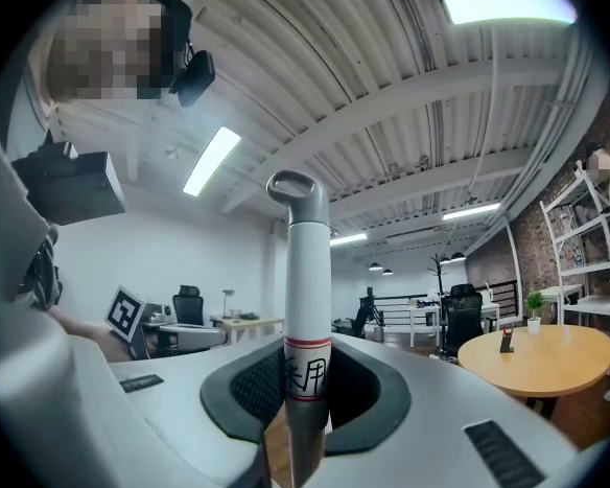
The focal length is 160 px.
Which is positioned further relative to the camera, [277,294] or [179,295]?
[277,294]

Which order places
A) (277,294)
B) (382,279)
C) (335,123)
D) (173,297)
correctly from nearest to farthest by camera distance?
(335,123), (173,297), (277,294), (382,279)

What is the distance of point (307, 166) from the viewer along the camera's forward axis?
264.4 cm

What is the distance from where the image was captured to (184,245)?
2.72 meters

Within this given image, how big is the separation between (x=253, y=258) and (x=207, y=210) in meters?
1.60

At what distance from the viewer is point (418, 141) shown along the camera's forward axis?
6.290 ft

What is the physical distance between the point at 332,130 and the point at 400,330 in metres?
5.45

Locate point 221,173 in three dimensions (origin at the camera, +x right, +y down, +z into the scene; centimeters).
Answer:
(-158.4, -134.4, 272.5)

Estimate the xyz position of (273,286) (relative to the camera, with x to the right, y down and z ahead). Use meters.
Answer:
(-0.837, 1.119, 4.037)

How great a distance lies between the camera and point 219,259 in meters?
3.27

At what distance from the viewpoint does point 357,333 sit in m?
2.69

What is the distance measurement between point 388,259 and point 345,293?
7.955ft

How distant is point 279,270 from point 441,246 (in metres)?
6.10

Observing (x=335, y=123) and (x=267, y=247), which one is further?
(x=267, y=247)

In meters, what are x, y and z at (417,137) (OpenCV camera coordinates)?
(1.677, -1.623, 1.845)

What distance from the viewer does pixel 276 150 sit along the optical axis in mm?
2321

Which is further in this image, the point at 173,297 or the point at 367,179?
the point at 367,179

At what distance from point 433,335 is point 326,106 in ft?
18.04

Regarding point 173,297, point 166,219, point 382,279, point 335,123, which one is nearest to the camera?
point 335,123

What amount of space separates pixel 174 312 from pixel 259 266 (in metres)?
2.23

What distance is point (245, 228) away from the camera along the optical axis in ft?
12.95

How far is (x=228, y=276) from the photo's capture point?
3357 mm

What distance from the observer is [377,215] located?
14.453ft
